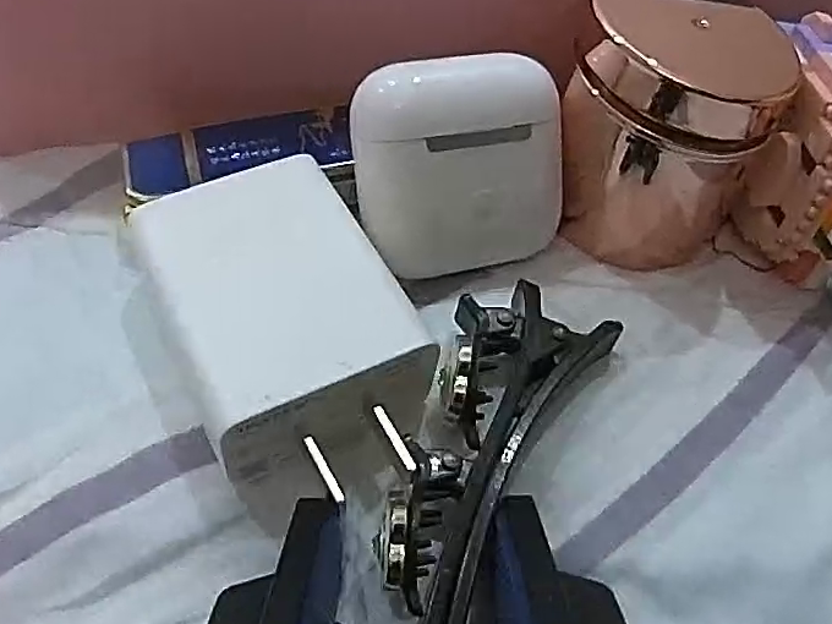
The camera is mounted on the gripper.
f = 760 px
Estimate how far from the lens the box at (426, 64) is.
13.8 cm.
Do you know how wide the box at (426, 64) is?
Somewhere near 4.0 cm.
